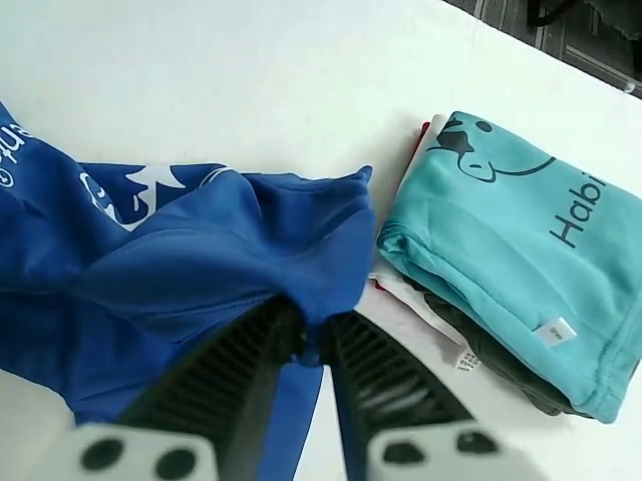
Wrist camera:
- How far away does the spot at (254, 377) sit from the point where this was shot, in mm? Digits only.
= 97
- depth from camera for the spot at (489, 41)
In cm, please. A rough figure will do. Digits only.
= 41
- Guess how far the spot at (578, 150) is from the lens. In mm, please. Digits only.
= 392
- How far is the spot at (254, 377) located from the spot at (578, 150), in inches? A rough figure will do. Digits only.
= 15
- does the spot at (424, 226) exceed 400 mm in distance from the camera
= no
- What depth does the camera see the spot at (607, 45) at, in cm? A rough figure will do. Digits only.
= 157
